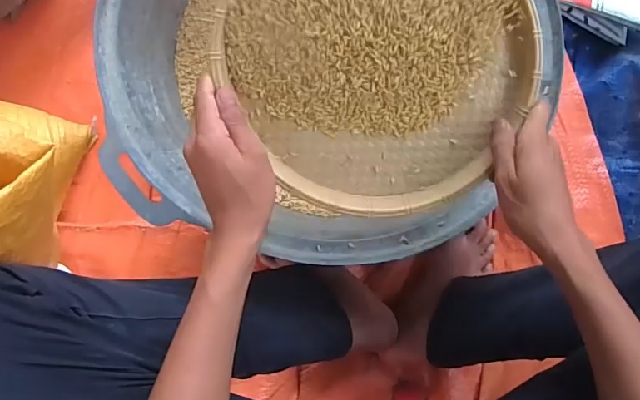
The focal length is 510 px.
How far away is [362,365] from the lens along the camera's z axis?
669mm

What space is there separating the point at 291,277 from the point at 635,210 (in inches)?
19.16

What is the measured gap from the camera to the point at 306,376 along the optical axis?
26.10 inches

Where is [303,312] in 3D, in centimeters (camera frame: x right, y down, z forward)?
(-1.7, 12.1, 54.2)

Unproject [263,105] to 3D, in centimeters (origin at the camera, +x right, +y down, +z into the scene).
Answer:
(-4.7, -8.0, 42.6)

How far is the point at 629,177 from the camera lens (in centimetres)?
63.1

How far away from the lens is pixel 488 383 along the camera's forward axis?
66.7cm

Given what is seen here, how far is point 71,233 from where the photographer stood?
70.2 cm

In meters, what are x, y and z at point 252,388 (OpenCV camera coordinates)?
(-0.087, 0.258, 0.659)

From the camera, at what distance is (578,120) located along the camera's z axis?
26.49 inches

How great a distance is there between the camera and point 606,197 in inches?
25.20

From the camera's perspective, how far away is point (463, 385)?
67.1cm

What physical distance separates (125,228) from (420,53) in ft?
1.63

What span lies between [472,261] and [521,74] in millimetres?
334

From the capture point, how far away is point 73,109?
69.1 cm

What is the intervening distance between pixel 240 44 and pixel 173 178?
0.582 feet
